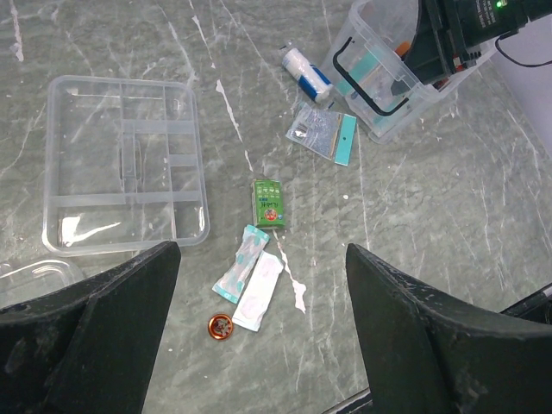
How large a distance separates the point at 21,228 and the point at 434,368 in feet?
1.267

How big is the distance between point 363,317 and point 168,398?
11.05 inches

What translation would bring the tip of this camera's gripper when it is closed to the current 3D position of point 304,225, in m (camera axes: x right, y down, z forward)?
(0.037, 0.002, 0.280)

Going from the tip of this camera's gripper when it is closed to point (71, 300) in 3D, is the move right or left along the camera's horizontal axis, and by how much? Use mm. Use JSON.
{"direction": "left", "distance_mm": 51}

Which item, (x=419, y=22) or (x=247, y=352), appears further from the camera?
(x=419, y=22)

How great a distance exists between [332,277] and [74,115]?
0.359m

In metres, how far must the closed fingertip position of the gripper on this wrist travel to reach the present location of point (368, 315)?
0.051

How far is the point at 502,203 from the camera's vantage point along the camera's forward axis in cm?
56.0

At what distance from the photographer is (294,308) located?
388 millimetres

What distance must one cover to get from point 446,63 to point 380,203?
0.193 meters

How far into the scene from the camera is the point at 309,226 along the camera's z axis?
431mm

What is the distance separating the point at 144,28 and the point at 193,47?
6.9 cm

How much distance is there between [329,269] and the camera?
41.9 cm

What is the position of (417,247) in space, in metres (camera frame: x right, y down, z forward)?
(0.201, 0.054, 0.472)

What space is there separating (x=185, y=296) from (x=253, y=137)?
8.65 inches

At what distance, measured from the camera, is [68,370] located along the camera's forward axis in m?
0.070

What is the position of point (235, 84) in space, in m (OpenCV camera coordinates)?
(-0.055, -0.175, 0.472)

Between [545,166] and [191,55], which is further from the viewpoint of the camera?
[545,166]

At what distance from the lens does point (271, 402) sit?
1.138ft

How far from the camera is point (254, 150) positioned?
44.4cm

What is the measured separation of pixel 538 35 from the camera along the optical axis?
2.196 ft

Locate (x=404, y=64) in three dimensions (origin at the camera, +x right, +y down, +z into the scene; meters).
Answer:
(0.157, -0.176, 0.407)

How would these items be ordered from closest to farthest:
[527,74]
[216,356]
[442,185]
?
[216,356] < [442,185] < [527,74]

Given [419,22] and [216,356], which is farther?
[419,22]

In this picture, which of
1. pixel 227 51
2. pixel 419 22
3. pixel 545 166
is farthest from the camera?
pixel 545 166

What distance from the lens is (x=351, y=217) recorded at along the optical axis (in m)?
0.455

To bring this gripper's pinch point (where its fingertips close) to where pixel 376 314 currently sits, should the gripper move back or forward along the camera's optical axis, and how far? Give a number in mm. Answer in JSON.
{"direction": "back", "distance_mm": 46}
